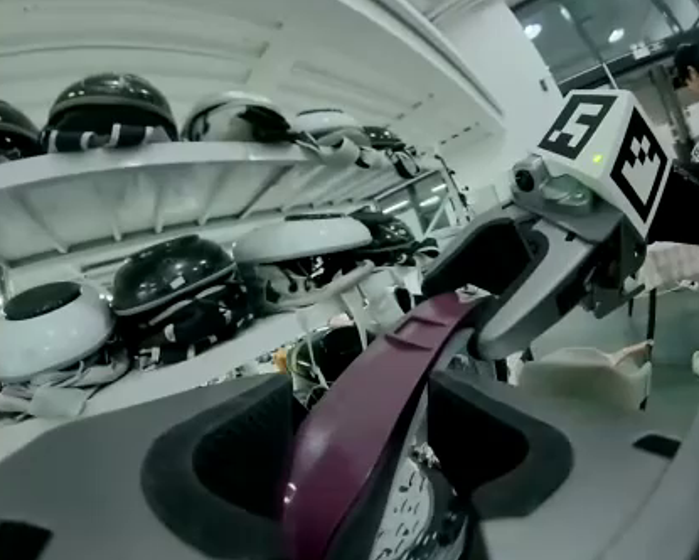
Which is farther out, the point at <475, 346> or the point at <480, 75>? the point at <480, 75>
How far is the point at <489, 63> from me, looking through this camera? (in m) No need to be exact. ~3.0 meters
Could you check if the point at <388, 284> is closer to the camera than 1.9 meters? yes
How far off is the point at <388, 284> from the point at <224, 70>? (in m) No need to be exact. ~1.7 meters
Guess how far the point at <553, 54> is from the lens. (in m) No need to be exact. ~2.5 meters
